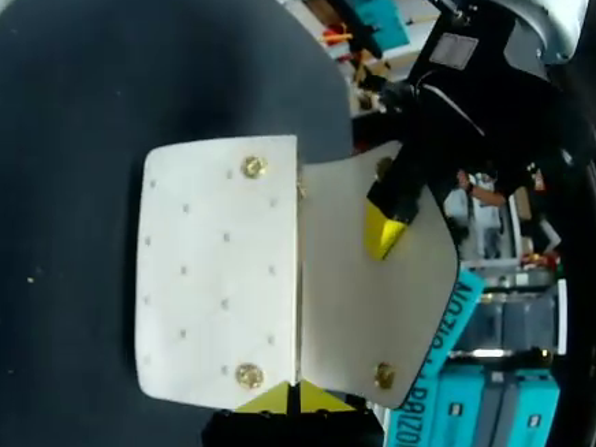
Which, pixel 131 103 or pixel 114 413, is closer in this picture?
pixel 114 413

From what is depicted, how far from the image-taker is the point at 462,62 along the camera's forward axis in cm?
13.2

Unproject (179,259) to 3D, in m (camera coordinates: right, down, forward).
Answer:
(-0.088, 0.024, 0.202)

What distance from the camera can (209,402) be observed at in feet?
0.571

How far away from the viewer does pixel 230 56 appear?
37.0 cm

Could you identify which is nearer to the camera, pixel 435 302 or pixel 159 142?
pixel 435 302

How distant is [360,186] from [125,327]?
0.751 ft

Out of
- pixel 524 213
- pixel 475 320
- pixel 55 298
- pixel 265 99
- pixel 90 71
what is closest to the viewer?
pixel 55 298

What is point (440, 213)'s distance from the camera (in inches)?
6.62

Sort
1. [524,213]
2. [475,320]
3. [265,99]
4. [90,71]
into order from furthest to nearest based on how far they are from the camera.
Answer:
[524,213]
[475,320]
[265,99]
[90,71]

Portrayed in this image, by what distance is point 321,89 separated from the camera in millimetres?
596

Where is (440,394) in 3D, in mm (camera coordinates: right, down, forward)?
(468, 527, 729)

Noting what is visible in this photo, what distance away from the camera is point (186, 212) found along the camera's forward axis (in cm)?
20.9

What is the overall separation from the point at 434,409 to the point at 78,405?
3.161 ft

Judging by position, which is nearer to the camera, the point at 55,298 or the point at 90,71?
the point at 55,298

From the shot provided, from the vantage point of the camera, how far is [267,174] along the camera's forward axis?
207mm

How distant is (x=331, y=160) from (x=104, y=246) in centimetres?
46.1

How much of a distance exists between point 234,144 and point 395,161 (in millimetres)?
119

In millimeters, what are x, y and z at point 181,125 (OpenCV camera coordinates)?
(-127, -114, 292)

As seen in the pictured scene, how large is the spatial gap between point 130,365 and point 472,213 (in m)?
2.803

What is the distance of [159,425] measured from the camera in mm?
206

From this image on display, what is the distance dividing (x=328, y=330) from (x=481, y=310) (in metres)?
1.124

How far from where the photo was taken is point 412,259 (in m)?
0.181
